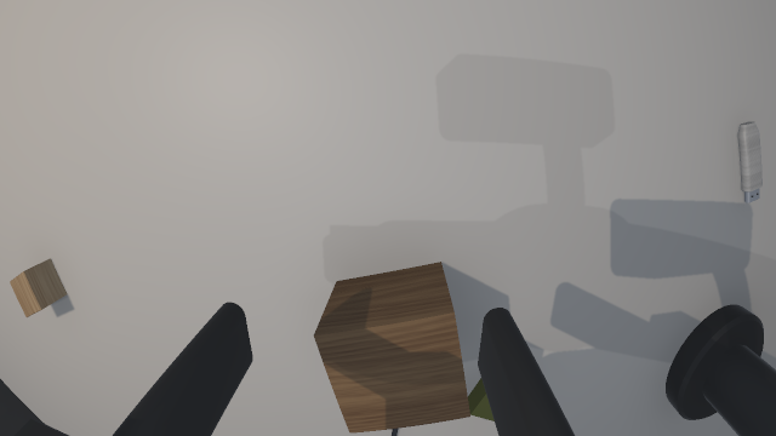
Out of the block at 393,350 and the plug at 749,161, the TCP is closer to the block.
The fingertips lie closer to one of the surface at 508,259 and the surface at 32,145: the surface at 508,259.
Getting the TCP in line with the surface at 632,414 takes 180 millimeters to the right and 125 millimeters down.
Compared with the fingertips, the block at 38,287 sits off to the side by 231 millimeters to the left.
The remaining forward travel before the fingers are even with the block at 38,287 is 61 millimeters.
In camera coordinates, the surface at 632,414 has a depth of 207 millimeters.
